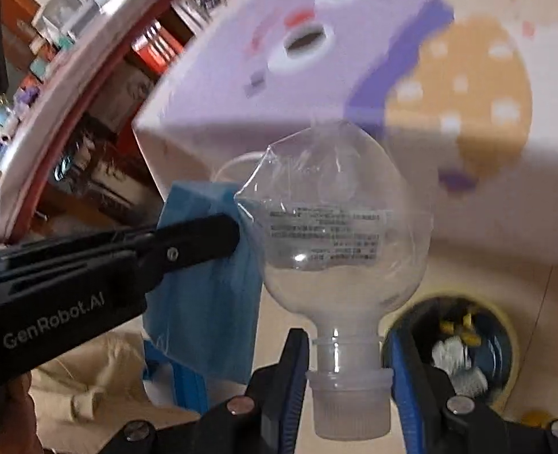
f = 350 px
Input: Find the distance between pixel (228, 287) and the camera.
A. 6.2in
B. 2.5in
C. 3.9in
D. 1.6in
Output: A. 6.2in
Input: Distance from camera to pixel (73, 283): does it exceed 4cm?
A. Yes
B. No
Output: A. Yes
